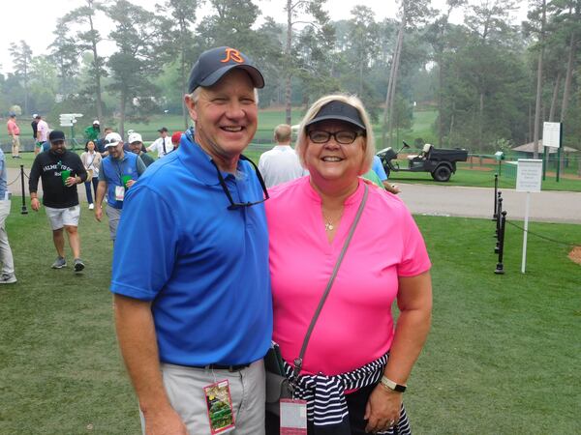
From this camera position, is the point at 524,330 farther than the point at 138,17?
No

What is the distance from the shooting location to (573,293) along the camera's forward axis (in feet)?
26.3

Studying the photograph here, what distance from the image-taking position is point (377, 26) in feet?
229

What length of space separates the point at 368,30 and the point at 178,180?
70680 mm

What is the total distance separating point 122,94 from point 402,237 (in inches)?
2167

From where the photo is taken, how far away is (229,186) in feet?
7.20

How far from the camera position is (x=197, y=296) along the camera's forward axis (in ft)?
6.77

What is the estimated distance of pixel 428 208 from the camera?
1609 cm

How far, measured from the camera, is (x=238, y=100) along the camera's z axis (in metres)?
2.19

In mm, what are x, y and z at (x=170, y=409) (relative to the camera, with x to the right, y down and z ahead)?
(-398, 640, 2066)

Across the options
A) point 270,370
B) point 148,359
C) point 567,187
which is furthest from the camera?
point 567,187

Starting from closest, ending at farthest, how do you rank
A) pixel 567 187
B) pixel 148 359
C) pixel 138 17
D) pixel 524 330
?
1. pixel 148 359
2. pixel 524 330
3. pixel 567 187
4. pixel 138 17

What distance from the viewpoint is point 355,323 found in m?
2.41

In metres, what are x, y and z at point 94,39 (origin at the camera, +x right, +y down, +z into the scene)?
(-16.99, -15.48, 53.81)

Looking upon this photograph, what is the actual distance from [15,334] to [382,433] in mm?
4685

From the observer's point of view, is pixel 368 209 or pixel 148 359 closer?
pixel 148 359

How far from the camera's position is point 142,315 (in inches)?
78.9

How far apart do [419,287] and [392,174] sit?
966 inches

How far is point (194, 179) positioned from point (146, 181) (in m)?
0.16

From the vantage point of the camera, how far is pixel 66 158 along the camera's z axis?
8477 millimetres

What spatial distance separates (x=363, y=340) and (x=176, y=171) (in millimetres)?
1006

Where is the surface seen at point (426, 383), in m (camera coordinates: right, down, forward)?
(1.12, 1.36, 5.09)

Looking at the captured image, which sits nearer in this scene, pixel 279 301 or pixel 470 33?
pixel 279 301
